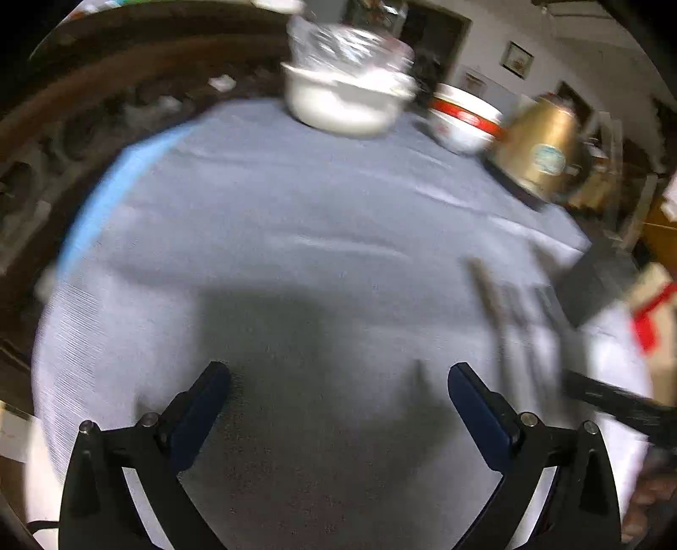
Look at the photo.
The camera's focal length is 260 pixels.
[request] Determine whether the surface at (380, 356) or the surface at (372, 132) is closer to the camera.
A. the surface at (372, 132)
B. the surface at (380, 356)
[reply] B. the surface at (380, 356)
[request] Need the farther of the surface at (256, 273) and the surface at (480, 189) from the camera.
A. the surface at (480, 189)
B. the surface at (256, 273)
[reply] A. the surface at (480, 189)
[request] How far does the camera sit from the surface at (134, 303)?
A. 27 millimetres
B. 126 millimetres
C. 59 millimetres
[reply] B. 126 millimetres
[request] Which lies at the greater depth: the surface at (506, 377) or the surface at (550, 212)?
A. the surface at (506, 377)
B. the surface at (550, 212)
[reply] B. the surface at (550, 212)
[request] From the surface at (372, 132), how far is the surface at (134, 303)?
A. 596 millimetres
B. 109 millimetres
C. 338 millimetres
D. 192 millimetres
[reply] C. 338 millimetres
